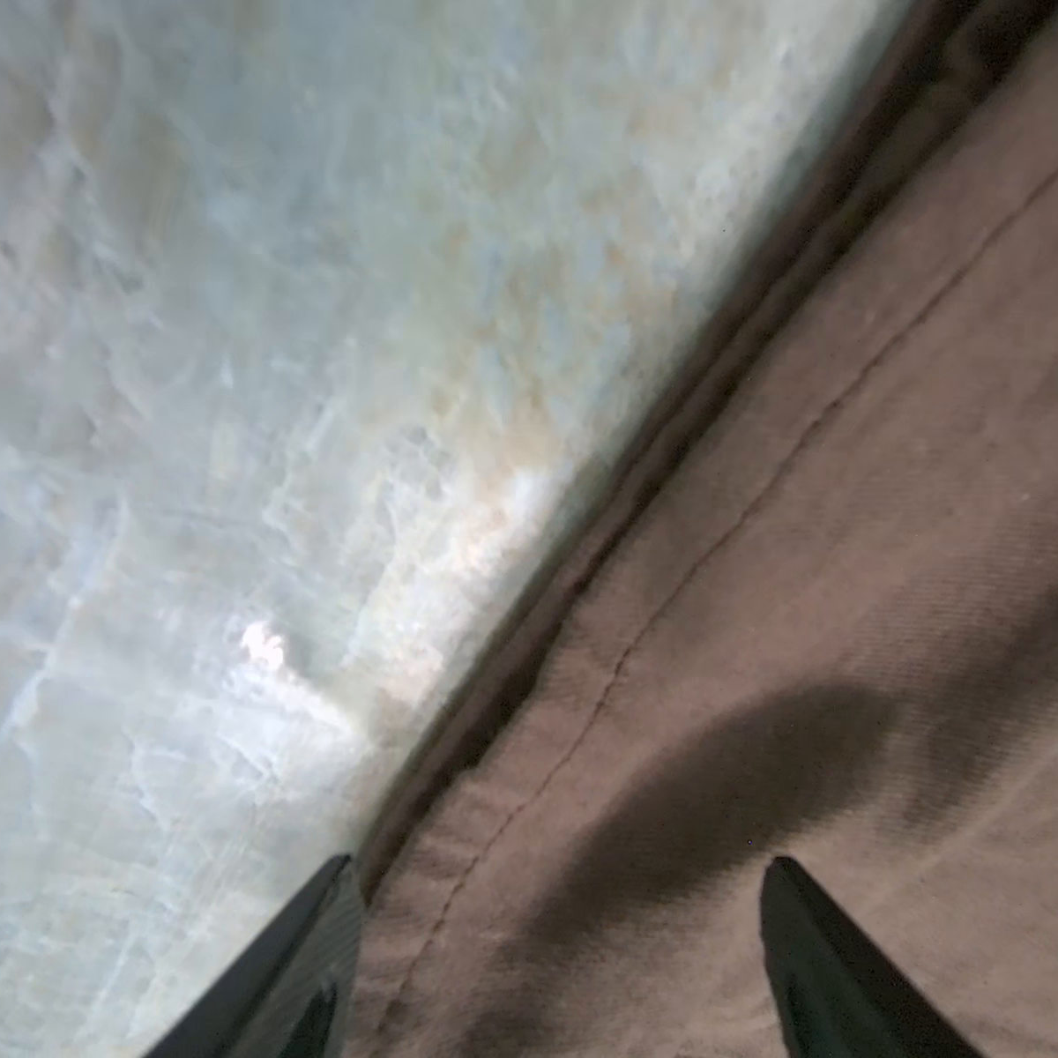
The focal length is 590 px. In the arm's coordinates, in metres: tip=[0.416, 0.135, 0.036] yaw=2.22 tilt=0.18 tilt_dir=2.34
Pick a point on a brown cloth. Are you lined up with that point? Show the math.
Brown cloth: pixel (987, 637)
Spot straight below the gripper: (538, 803)
Error right in the image: about 0.089 m
Error up in the image: about 0.021 m
Image right, in the arm's axes = (cos(yaw), sin(yaw)) = (cos(2.22), sin(2.22)) = (-0.605, 0.797)
Image up, in the arm's axes = (-sin(yaw), cos(yaw)) = (-0.797, -0.605)
Move = error right * image right + error up * image up = 0.089 * (-0.605, 0.797) + 0.021 * (-0.797, -0.605) = (-0.071, 0.058) m
New position = tip + move = (0.416, 0.135) + (-0.071, 0.058) = (0.345, 0.193) m
Length of the move = sqrt((-0.071)^2 + 0.058^2) = 0.092 m
Lined up (within 0.02 m)? 0.092 >= 0.02, so no
